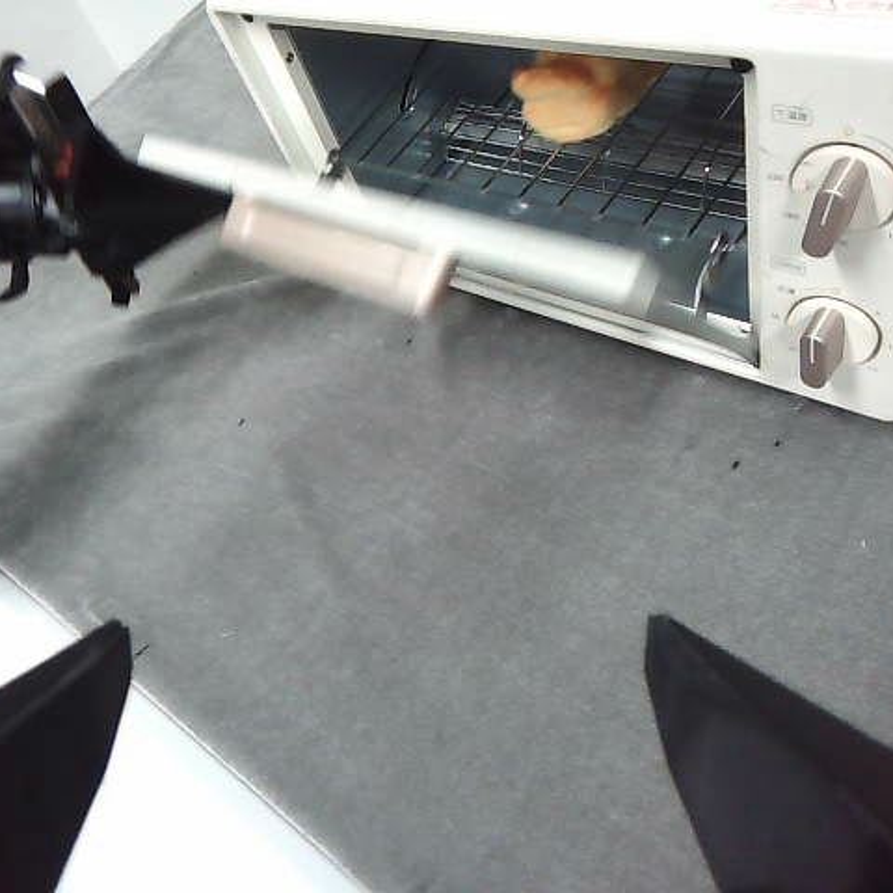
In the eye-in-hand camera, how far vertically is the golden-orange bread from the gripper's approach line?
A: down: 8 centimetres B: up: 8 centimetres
B
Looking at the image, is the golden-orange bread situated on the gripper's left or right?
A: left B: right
B
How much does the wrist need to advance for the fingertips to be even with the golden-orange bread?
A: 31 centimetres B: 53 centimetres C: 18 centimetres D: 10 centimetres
A
